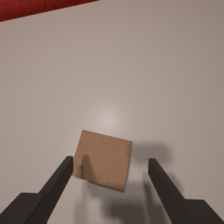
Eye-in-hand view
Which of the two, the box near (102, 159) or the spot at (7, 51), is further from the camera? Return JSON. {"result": "spot at (7, 51)"}
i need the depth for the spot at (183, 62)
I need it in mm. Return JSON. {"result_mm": 288}
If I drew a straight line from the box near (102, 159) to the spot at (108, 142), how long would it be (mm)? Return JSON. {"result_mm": 29}
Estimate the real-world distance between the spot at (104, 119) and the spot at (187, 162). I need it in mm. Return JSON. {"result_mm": 173}
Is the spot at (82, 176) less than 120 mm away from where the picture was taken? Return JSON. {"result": false}
